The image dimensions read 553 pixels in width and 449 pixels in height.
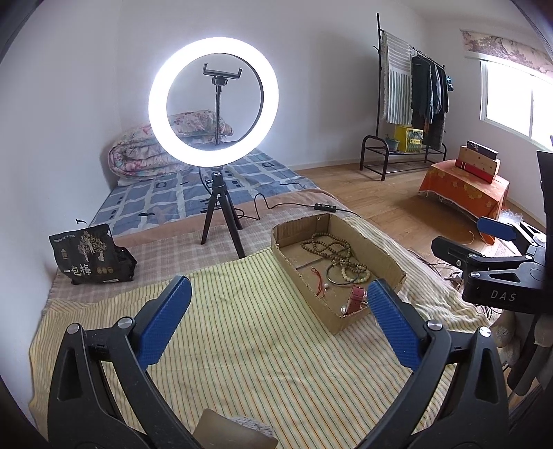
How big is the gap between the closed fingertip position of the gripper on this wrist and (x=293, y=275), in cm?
26.9

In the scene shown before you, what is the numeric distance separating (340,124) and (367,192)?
844mm

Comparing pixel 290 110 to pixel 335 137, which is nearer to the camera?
pixel 290 110

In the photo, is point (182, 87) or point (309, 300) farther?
point (182, 87)

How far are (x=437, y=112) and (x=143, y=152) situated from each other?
2.657m

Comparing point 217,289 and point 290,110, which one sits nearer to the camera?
point 217,289

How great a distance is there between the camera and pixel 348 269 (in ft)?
1.398

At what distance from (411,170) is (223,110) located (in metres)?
2.114

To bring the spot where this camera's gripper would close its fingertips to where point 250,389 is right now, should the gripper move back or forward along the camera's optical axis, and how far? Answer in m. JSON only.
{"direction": "forward", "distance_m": 0.097}

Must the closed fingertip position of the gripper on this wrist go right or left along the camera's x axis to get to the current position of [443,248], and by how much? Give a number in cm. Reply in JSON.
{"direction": "right", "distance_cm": 13.8}

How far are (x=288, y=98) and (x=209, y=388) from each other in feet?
6.344

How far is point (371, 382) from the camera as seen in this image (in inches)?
8.67

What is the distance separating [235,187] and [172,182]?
1.187ft

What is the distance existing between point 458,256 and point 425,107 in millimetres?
2329

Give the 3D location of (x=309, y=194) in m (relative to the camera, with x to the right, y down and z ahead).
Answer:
(0.116, -0.083, 0.764)

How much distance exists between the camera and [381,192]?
1.572 m

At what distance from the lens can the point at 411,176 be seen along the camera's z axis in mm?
1938

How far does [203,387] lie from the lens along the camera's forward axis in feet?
0.728

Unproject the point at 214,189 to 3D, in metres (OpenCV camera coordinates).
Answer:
(-0.135, -0.062, 0.445)

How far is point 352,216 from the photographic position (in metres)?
0.608

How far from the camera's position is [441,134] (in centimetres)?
179.5

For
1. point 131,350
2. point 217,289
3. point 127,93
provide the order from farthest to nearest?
point 127,93
point 217,289
point 131,350

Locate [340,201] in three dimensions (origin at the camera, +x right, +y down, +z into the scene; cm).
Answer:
(44.2, -11.3, 143.5)

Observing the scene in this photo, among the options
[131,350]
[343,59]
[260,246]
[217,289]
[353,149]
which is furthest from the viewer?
[353,149]

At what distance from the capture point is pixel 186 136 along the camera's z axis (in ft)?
3.370

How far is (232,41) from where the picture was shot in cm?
26.9

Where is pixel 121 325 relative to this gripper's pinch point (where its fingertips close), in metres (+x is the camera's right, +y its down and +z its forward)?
(-0.057, 0.005, -0.075)
